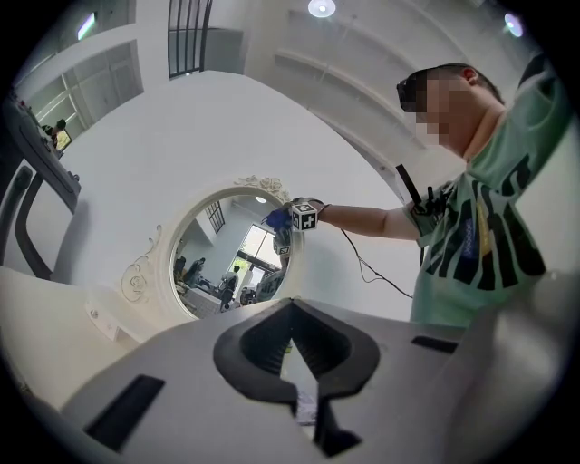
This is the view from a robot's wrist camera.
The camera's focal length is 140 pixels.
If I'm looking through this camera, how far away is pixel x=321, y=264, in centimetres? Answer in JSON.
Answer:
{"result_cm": 59.4}
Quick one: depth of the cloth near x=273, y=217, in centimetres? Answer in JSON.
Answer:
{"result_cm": 57.9}
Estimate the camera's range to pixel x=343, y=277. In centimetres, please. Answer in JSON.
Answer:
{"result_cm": 60.4}
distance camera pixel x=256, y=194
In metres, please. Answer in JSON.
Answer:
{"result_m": 0.619}
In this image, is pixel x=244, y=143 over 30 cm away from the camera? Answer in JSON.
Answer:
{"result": true}
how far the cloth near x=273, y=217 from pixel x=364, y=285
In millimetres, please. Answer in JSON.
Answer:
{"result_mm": 570}
